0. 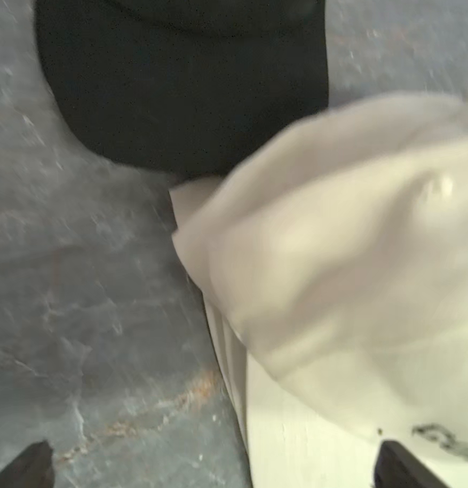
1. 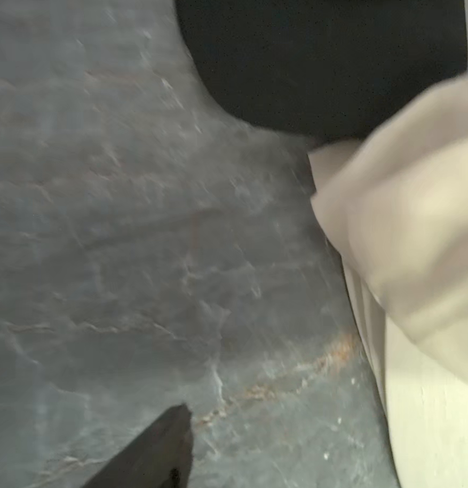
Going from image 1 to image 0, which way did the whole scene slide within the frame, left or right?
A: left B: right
A
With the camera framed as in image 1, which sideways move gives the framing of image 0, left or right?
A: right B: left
A
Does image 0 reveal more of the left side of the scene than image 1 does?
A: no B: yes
A
